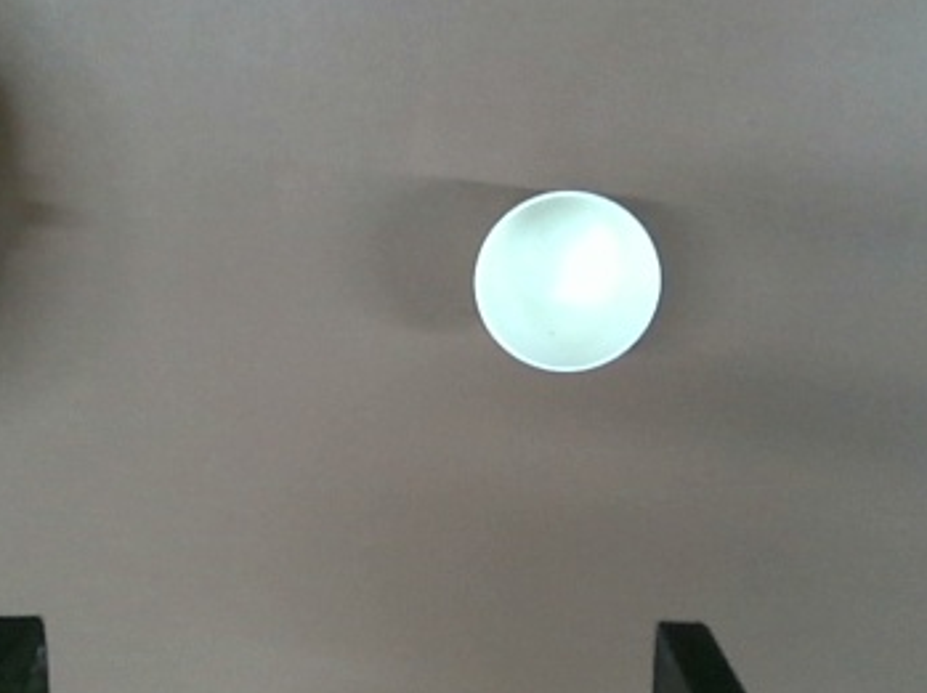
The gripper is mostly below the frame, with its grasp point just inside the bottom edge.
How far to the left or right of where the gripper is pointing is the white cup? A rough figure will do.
8 cm right
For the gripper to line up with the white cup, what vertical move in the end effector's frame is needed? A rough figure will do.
5 cm up
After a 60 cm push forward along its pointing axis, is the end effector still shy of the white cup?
no
